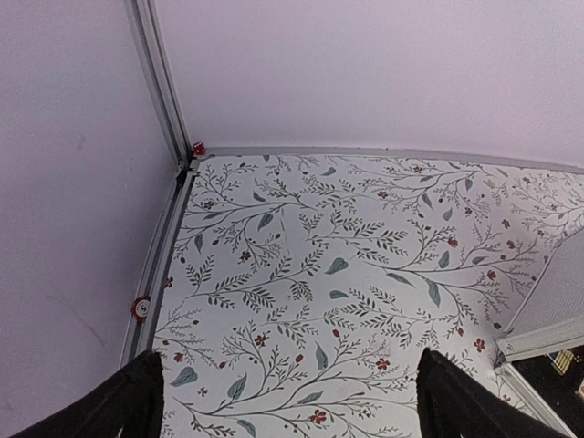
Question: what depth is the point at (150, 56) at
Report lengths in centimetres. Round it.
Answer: 39 centimetres.

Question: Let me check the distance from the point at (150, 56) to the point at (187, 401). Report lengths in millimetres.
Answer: 457 millimetres.

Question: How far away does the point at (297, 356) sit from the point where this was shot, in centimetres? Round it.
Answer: 31 centimetres.

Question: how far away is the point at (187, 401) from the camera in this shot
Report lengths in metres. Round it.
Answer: 0.28 metres.

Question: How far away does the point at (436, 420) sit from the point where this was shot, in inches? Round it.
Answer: 3 inches.

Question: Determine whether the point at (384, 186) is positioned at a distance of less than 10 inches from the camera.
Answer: No.

